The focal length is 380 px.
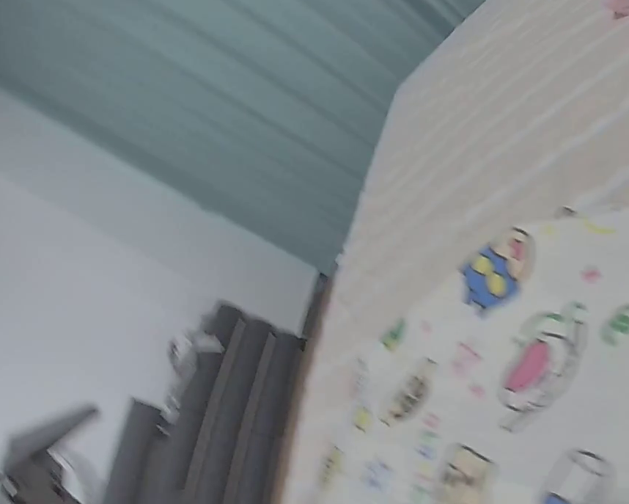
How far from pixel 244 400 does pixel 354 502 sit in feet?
5.718

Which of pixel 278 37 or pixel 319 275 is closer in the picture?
pixel 278 37

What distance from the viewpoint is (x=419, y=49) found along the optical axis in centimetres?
146.2

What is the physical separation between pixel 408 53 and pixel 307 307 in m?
1.491

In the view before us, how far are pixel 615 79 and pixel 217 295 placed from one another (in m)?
2.057

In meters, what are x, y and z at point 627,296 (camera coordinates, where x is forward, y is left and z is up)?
(0.112, -0.118, -0.013)

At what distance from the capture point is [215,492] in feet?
4.961

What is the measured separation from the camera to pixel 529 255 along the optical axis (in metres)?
0.170

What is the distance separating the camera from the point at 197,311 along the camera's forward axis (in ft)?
7.052

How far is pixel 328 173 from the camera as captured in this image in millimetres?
2034

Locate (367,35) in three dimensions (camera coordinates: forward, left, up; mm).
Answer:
(1499, -158, 882)

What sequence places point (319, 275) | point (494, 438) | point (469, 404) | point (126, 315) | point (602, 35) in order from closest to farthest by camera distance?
point (494, 438) < point (469, 404) < point (602, 35) < point (126, 315) < point (319, 275)

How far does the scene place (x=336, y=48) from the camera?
1579 millimetres

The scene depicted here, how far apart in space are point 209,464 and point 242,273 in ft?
3.386

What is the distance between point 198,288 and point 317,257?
0.739 m

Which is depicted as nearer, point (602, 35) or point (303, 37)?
point (602, 35)

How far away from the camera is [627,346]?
0.103 metres

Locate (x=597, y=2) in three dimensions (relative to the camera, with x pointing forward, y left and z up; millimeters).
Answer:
(364, -321, 349)

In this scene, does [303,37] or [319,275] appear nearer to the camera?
[303,37]

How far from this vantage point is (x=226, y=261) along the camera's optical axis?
224.3 centimetres

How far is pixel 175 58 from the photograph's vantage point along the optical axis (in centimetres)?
177.4

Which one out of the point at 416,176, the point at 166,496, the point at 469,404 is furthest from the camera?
the point at 166,496

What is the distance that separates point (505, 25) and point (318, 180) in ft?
4.806
